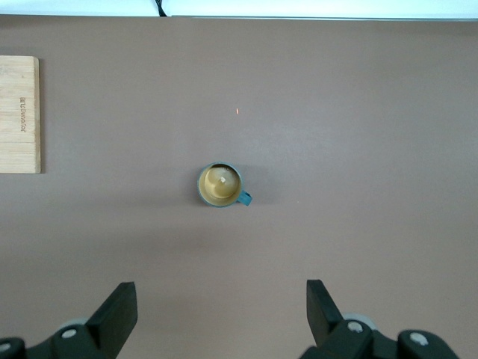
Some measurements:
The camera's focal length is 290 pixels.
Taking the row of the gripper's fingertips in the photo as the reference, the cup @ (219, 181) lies above it.
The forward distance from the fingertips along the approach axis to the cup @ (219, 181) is 0.427 metres.
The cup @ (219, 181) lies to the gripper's left.
